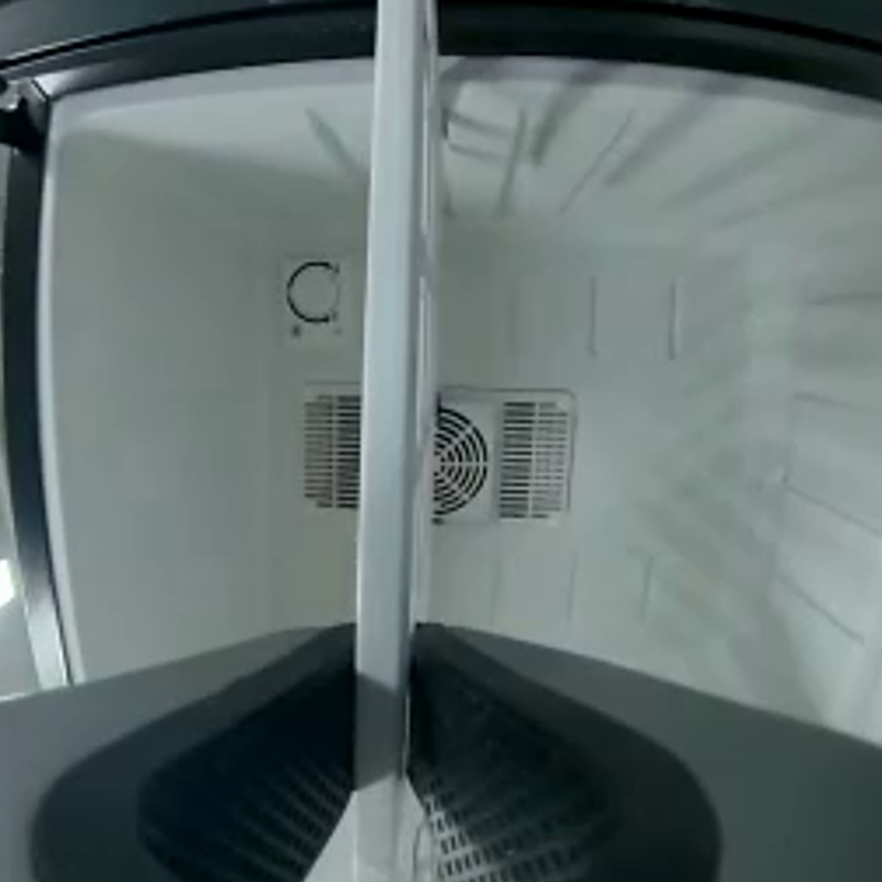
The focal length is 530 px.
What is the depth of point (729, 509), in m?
0.360
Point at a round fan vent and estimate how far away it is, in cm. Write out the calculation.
Pixel: (460, 446)
Endpoints: (460, 414), (460, 509)
Apparent size = 509 - 414 = 95 px
Actual size ≈ 7.1 cm
Distance from the camera = focal length · actual size / apparent size = 530 · 7.1 / 95 = 39.6 cm
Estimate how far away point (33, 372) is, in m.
0.197
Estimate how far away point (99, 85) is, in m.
0.179
